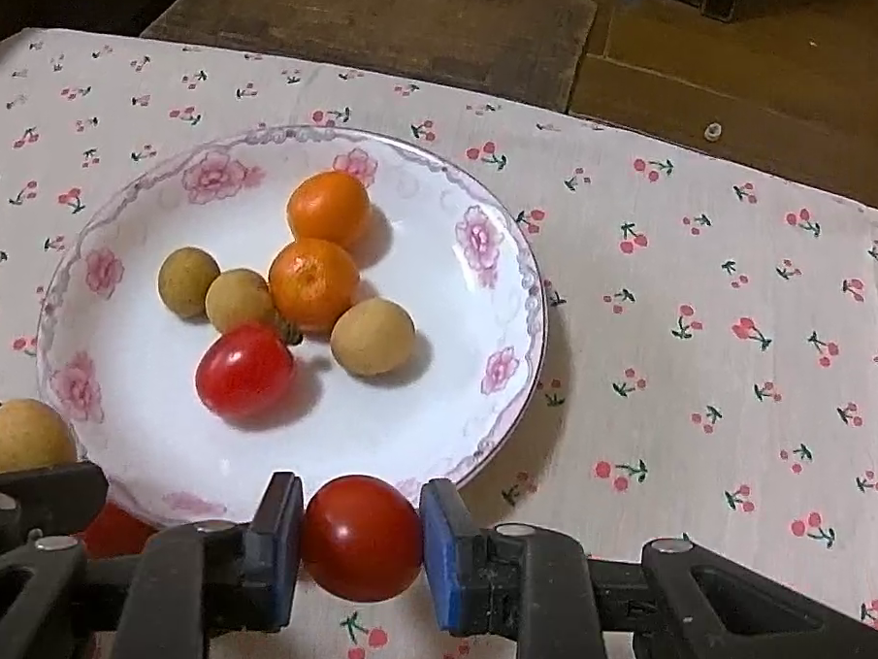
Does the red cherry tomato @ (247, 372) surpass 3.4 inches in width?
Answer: no
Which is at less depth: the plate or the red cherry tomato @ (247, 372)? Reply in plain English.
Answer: Looking at the plate and the red cherry tomato @ (247, 372), what sits nearer the lens is the red cherry tomato.
